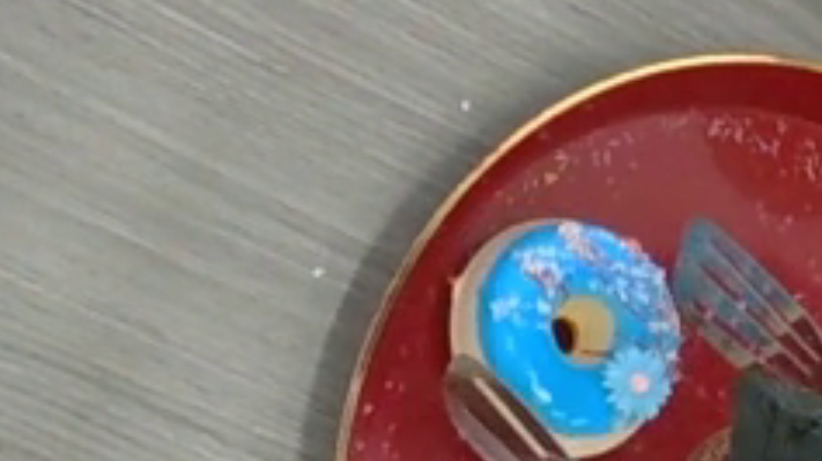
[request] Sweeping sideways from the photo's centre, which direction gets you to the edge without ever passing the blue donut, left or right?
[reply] left
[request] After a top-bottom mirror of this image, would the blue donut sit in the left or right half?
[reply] right
